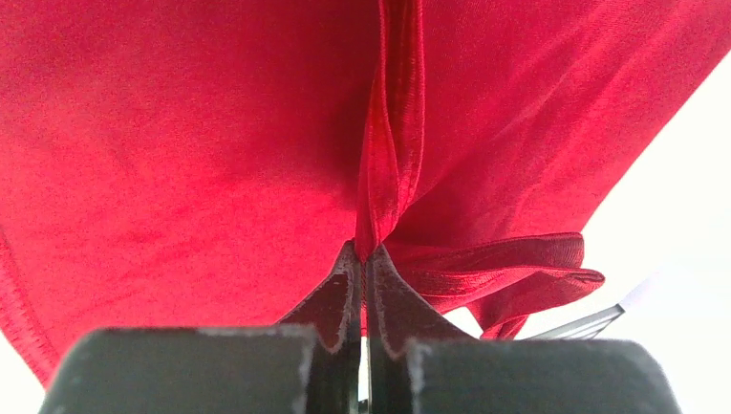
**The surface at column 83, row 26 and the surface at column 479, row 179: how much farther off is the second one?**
around 3.9 inches

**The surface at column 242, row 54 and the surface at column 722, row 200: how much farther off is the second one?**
around 11.2 inches

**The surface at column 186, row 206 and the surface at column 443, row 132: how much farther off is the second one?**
around 1.0 inches

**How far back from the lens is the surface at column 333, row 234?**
around 6.4 inches

